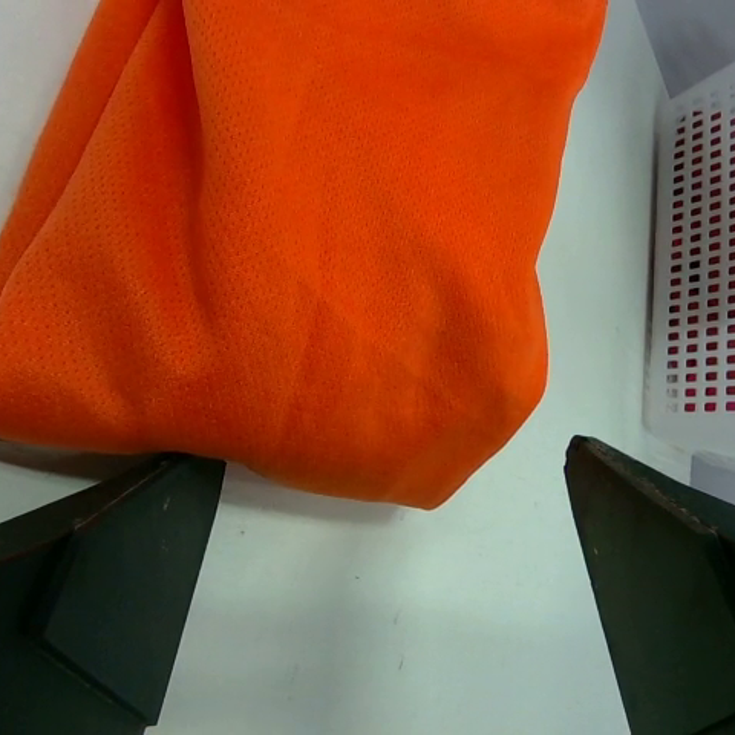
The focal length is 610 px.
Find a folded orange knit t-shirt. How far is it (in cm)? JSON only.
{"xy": [302, 230], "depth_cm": 12.1}
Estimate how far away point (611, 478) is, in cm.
11.5
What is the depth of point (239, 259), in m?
0.110
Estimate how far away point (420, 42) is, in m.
0.148
